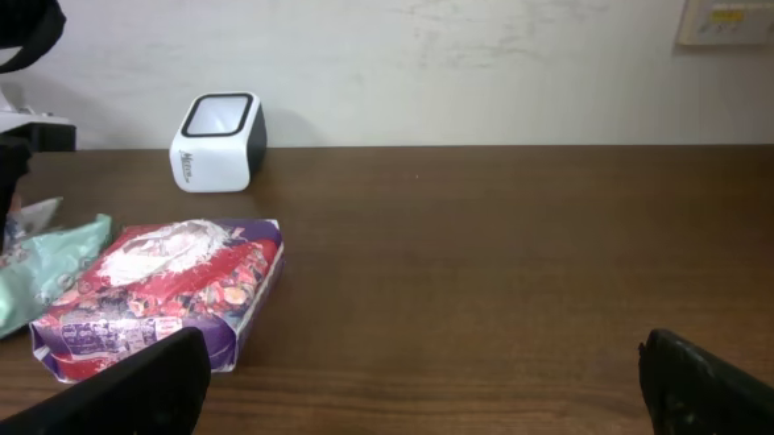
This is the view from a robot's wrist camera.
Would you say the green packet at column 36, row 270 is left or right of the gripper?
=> Left
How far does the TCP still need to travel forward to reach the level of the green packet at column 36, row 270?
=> Around 20.8 cm
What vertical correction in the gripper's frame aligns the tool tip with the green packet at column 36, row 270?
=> Down: 12.3 cm
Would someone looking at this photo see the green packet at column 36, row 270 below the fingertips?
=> No
